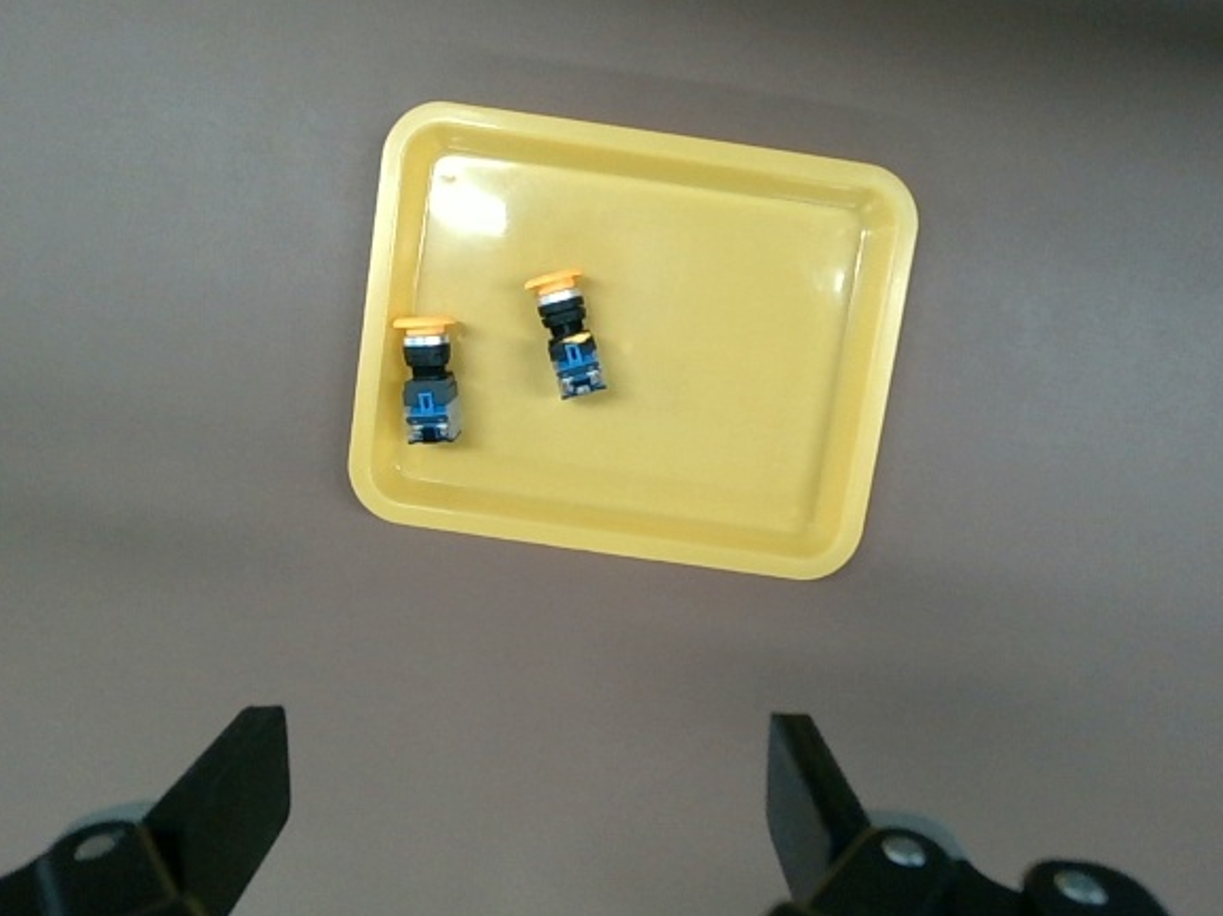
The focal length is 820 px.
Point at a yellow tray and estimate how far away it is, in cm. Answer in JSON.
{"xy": [733, 409], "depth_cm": 54.7}
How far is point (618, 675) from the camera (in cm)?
56.8
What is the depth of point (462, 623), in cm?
56.5
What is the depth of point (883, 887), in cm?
9.8
